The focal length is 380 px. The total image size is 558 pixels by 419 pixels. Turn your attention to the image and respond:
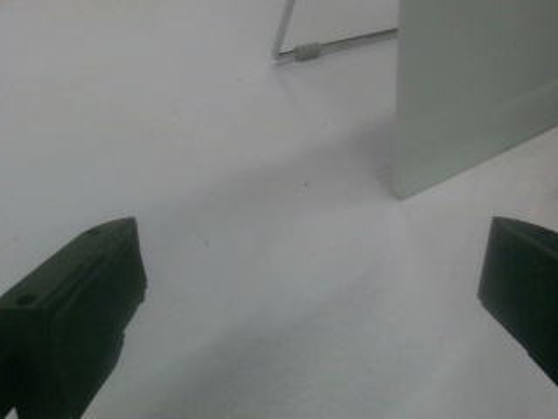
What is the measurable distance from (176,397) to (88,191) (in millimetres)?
108

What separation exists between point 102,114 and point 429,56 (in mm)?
181

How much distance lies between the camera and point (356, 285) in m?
0.16

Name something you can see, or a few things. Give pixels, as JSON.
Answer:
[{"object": "wire prop", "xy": [321, 48]}]

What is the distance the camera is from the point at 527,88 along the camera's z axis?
0.698ft

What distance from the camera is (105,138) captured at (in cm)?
20.7

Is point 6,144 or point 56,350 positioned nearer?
point 56,350

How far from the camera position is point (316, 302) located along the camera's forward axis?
149mm

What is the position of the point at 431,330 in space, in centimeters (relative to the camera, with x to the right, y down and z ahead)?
(5.8, 4.6, 14.5)

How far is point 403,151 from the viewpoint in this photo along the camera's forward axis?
0.582 feet

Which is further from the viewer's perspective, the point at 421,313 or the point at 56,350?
the point at 421,313

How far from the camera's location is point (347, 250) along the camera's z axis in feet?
0.55

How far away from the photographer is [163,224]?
0.557 feet

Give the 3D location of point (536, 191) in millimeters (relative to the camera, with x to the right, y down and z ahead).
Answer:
(138, -10, 205)

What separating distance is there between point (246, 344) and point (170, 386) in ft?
0.10

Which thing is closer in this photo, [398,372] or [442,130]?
[398,372]

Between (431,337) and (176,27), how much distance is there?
0.30m

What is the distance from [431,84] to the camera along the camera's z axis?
0.17 meters
